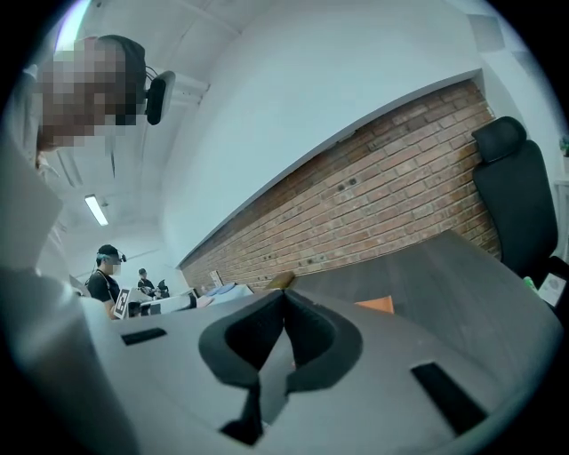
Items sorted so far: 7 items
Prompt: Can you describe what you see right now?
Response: I see a fisheye view over a grey tabletop with my dark gripper fingers in front, a wall that is part brick and part white, an empty black chair on the right, and people wearing head-mounted gear on the left.

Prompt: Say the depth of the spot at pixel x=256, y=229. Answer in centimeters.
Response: 109.3 cm

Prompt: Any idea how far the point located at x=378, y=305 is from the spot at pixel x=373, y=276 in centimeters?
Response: 26.3 cm

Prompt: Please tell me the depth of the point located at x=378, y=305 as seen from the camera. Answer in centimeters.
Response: 28.6 cm

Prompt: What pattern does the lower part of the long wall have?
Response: It has a brick pattern, with rows of reddish-brown bricks separated by lighter mortar lines.

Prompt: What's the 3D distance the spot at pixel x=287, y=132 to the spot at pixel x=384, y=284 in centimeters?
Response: 84.2 cm

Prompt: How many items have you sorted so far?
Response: I have sorted 7 items so far.

